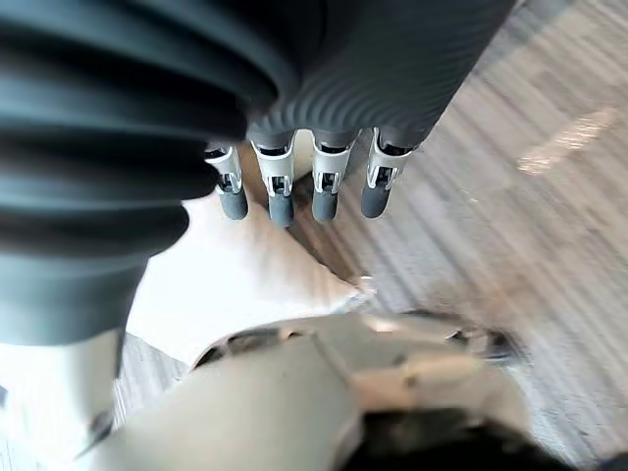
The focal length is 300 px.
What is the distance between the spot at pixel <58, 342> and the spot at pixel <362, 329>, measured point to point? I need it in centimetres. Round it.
Close to 11 cm.
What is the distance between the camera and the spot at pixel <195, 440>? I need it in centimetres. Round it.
That's 7 cm.
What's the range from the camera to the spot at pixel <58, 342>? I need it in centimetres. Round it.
6 cm or so.
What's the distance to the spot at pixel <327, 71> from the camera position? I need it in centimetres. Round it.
7 cm.
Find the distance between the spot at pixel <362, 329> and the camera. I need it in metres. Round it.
About 0.14 m from the camera.
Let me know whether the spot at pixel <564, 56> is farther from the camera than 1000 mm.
No
